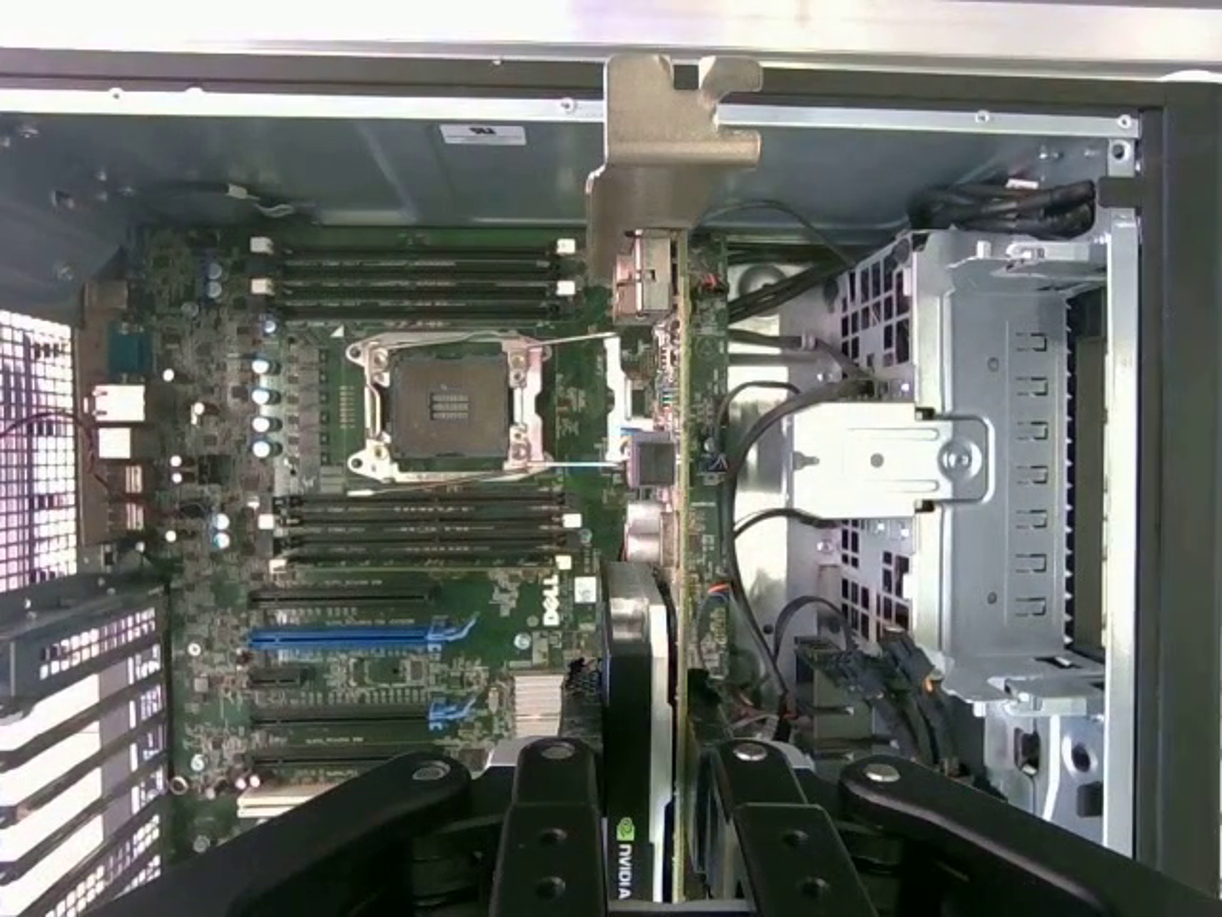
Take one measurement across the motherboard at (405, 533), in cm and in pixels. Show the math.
True span ≈ 29.4 cm
Opposite edges: (126, 543), (715, 524)
Apparent span = √((715 − 126)² + (543 − 524)²) = 589 px
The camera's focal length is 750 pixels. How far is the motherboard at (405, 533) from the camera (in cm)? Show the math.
Depth = focal length × true span / apparent span = 750 × 29.4 / 589 = 37.4 cm
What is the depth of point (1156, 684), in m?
0.253
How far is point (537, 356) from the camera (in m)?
0.374
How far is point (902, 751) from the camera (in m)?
0.319
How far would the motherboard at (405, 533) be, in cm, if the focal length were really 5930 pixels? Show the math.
Depth = focal length × true span / apparent span = 5930 × 29.4 / 589 = 296.0 cm
